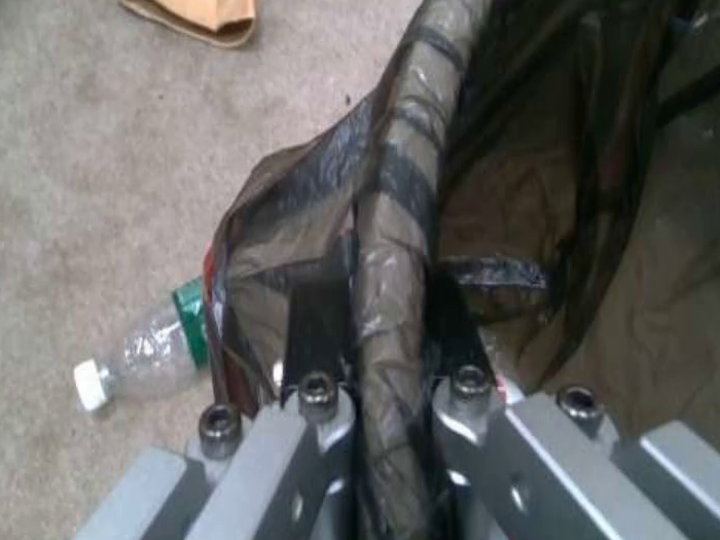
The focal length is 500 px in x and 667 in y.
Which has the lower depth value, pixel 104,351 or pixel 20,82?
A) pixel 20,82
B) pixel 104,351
B)
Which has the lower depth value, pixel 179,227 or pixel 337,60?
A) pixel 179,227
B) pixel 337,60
A)
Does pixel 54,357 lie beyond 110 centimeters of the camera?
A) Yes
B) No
B)
